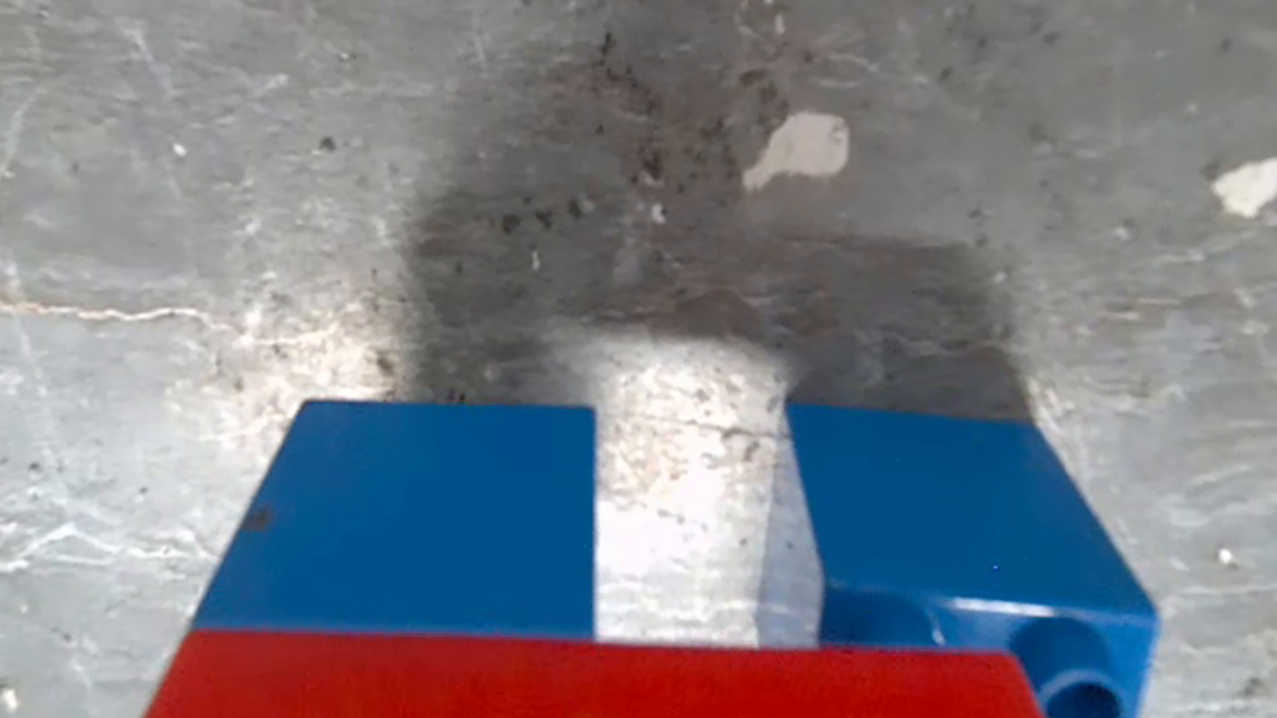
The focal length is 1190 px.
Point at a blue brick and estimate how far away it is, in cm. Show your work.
Location: (963, 545)
Endpoints: (795, 445), (1145, 680)
Size in the image = √((1145 − 795)² + (680 − 445)²) = 422 px
Physical size ≈ 4.1 cm
Depth = focal length × physical size ÷ size in the image = 1190 × 4.1 ÷ 422 = 11.6 cm
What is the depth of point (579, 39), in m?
0.14
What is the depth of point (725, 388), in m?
0.15
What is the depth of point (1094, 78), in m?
0.14
